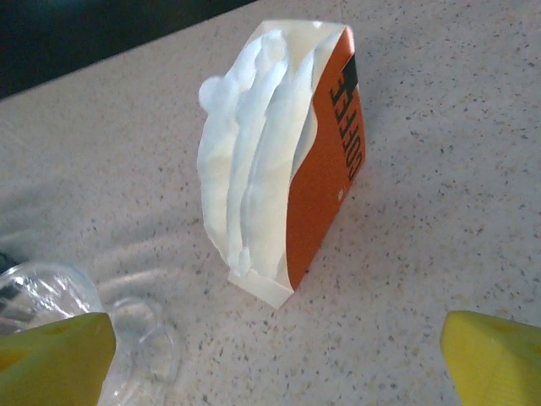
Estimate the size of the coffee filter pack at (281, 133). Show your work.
Actual span: about 17.0 cm
Edge pixels: (281, 20), (281, 304)
Apparent span = 304 - 20 = 284 px
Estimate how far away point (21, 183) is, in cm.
36.5
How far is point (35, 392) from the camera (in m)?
0.066
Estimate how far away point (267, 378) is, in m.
0.201
